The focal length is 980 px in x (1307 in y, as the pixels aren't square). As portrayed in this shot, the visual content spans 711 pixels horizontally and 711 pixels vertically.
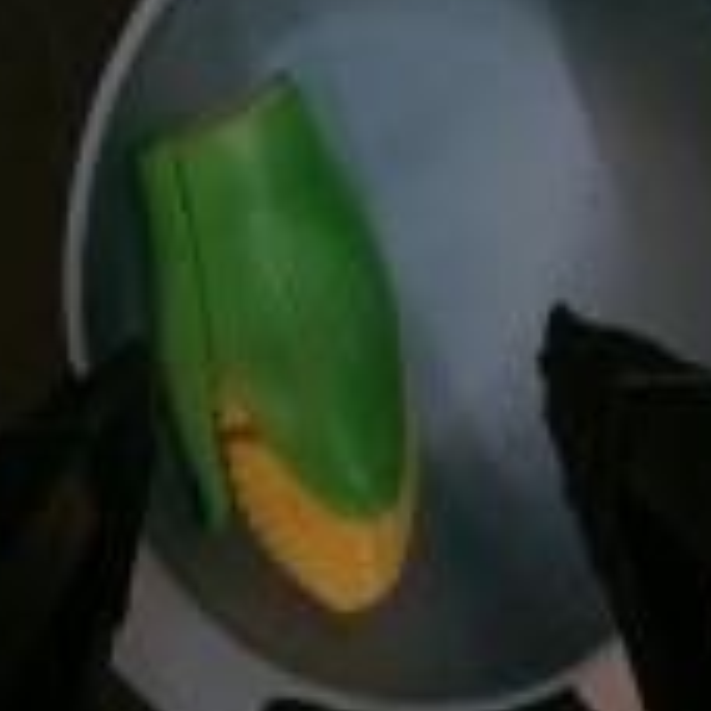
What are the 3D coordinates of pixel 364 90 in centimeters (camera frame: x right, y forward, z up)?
(0.2, 18.9, 3.9)

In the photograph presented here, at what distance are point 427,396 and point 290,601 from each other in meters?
0.045

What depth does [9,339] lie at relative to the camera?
210 mm

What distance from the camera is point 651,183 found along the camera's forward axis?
0.588 ft

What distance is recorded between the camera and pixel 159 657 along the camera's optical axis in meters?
0.177

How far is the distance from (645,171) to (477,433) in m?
0.051

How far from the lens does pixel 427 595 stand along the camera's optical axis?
0.616 feet

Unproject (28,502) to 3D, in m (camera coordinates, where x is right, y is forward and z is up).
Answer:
(-0.033, 0.097, -0.011)

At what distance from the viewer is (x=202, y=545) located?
17.4cm

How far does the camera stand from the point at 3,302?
20.8 centimetres

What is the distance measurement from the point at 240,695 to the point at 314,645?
0.050 feet

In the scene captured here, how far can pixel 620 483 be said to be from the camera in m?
0.125

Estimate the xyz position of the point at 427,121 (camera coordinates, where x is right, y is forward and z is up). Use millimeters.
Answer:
(14, 191, 34)

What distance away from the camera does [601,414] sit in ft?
0.419

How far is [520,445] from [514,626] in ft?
0.098

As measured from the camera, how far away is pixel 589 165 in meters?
0.189

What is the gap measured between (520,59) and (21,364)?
11.6cm

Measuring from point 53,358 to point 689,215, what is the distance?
0.132 metres
